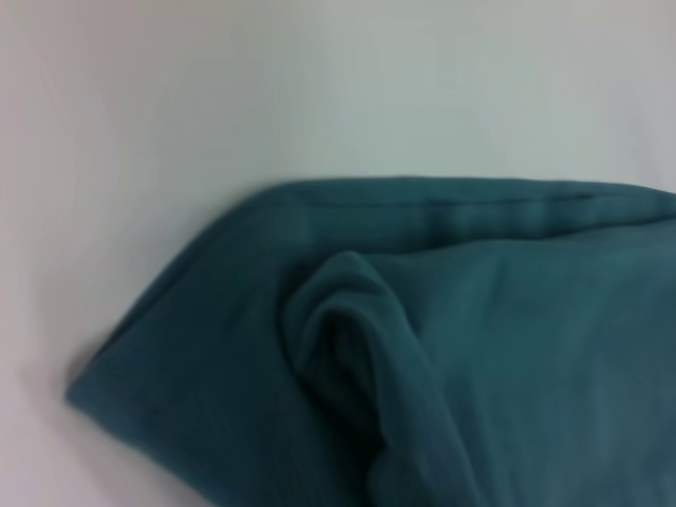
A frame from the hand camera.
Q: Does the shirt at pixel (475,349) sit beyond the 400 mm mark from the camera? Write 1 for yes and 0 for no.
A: 0
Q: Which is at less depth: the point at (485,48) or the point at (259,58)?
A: That's the point at (259,58).
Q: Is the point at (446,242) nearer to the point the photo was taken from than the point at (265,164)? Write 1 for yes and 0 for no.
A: 0
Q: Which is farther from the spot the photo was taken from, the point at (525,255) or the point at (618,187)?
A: The point at (618,187), I'd say.
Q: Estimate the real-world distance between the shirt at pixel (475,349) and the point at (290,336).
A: It's about 99 mm.
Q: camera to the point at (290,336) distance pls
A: 210 mm, roughly.
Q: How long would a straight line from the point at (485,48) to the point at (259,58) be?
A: 155 mm or so.
